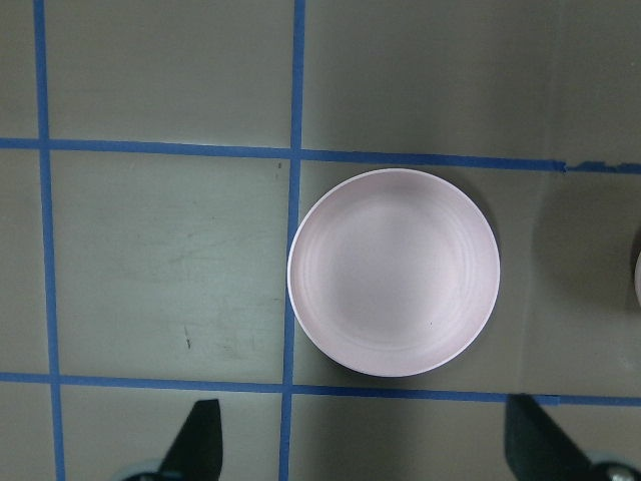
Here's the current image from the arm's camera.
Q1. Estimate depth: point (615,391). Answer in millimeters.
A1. 484 millimeters, roughly.

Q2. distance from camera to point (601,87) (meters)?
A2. The depth is 0.437 meters.

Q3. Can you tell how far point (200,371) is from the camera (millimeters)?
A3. 481 millimeters from the camera.

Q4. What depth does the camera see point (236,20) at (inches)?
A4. Its depth is about 16.9 inches.

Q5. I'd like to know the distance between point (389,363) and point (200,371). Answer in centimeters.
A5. roughly 19.4 centimeters

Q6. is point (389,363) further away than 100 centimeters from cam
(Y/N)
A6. N

